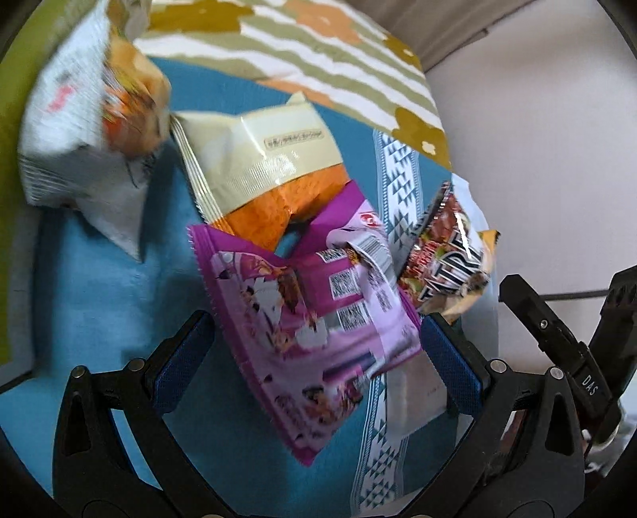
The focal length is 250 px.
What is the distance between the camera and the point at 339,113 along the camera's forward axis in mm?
220

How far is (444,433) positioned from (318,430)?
23.9 cm

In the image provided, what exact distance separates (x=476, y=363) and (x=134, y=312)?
0.165m

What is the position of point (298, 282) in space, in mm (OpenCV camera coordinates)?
(-7, 13, 85)

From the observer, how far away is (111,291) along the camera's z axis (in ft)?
0.335

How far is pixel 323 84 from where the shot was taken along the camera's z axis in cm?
47.9

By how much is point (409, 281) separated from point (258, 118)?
0.144 m

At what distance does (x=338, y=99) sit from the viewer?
0.483 m

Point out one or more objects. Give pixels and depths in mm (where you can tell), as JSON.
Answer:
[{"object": "purple packet", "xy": [311, 311], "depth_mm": 85}, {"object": "teal cloth", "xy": [99, 302]}]

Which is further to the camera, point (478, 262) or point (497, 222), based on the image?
point (497, 222)

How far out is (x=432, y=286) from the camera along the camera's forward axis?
0.536 ft

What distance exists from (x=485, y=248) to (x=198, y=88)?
271mm

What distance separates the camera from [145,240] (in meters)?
0.118

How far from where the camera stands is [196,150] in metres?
0.107

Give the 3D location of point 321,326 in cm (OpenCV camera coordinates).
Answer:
(0.1, 3.0, 8.5)

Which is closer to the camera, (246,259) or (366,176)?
(246,259)

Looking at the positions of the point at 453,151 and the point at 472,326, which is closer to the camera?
the point at 472,326

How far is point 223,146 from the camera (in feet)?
0.339
